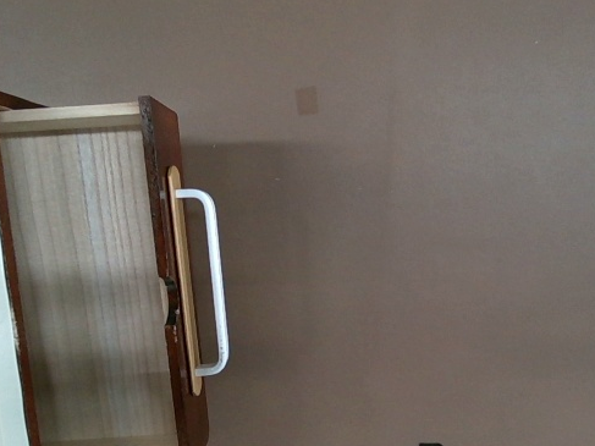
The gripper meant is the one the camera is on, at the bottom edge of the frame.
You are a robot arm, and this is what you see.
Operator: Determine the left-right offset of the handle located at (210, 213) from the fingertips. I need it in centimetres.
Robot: Looks like 7.2cm left.
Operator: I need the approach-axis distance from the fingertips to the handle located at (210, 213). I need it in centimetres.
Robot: About 25.8cm along the axis.
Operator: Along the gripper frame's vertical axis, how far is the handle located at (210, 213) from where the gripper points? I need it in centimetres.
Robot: It's 6.6cm up in the gripper's frame.
